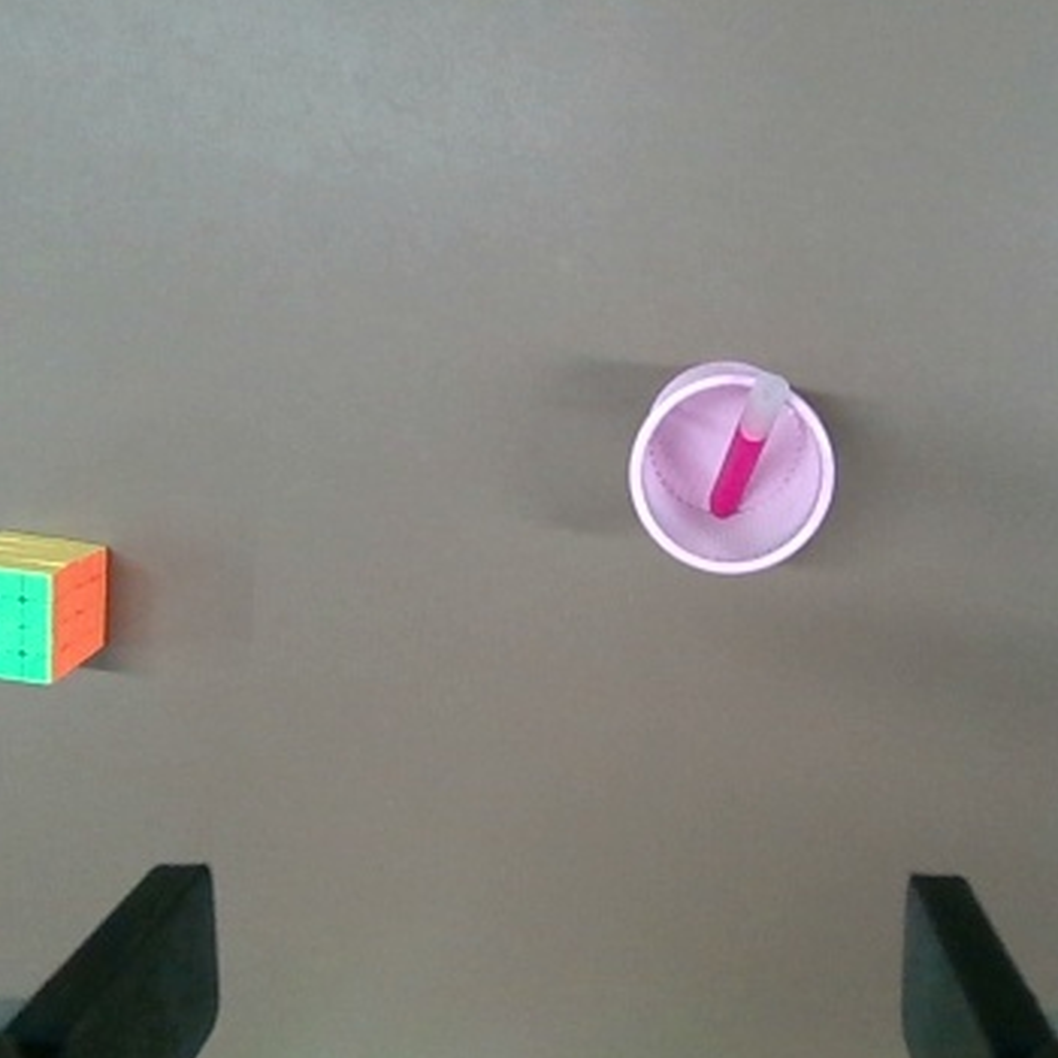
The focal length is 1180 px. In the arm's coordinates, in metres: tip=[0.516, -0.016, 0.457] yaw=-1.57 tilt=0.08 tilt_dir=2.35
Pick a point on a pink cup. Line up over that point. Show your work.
Pink cup: at (681, 488)
Where the gripper would land: (663, 506)
Error right in the image ≈ 0.008 m
Error up in the image ≈ 0.006 m
Image right, in the arm's axes = (cos(yaw), sin(yaw)) = (cos(-1.57), sin(-1.57)) = (0.001, -1.000)
Image up, in the arm's axes = (-sin(yaw), cos(yaw)) = (1.000, 0.001)
Move = error right × image right + error up × image up = 0.008 × (0.001, -1.000) + 0.006 × (1.000, 0.001) = (0.006, -0.008) m
New position = tip + move = (0.516, -0.016) + (0.006, -0.008) = (0.522, -0.024) m
Length of the move = √(0.006² + (-0.008)²) = 0.010 m
Already lined up (within 0.02 m)? 0.010 < 0.02, so yes
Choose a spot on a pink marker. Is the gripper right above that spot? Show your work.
Pink marker: at (763, 406)
Where the gripper would land: (663, 506)
Error right in the image ≈ 0.046 m
Error up in the image ≈ 0.051 m
Image right, in the arm's axes = (cos(yaw), sin(yaw)) = (cos(-1.57), sin(-1.57)) = (0.001, -1.000)
Image up, in the arm's axes = (-sin(yaw), cos(yaw)) = (1.000, 0.001)
Move = error right × image right + error up × image up = 0.046 × (0.001, -1.000) + 0.051 × (1.000, 0.001) = (0.051, -0.046) m
New position = tip + move = (0.516, -0.016) + (0.051, -0.046) = (0.567, -0.062) m
Length of the move = √(0.051² + (-0.046)²) = 0.069 m
Lined up (within 0.02 m)? 0.069 ≥ 0.02, so no
